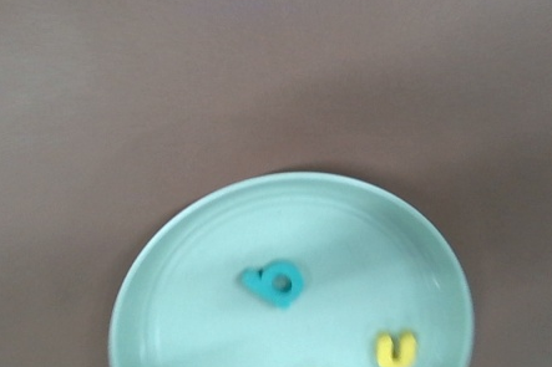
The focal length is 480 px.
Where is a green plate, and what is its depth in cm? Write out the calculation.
Location: (173, 307)
Edge pixels: (109, 335), (472, 335)
Apparent span = 472 - 109 = 363 px
Actual span ≈ 19.7 cm
Depth = focal length · actual span / apparent span = 480 · 19.7 / 363 = 26.0 cm
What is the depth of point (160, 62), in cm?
23.6
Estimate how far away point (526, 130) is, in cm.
26.4
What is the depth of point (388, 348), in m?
0.289
